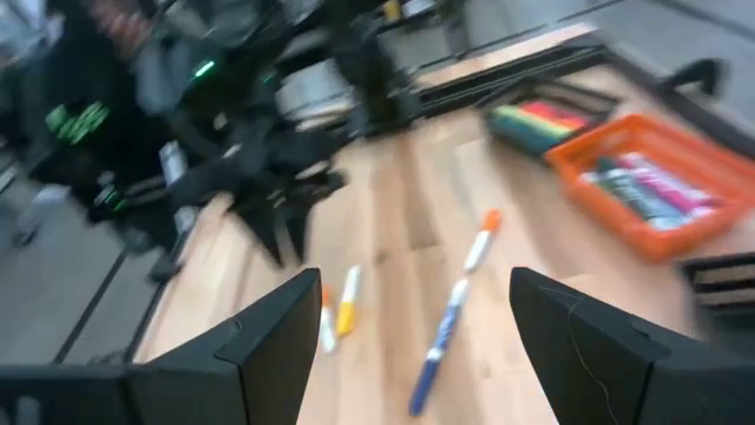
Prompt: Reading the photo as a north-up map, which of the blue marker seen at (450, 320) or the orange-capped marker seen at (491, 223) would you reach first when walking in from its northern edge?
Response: The orange-capped marker.

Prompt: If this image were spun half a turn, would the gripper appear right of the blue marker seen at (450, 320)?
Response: Yes.

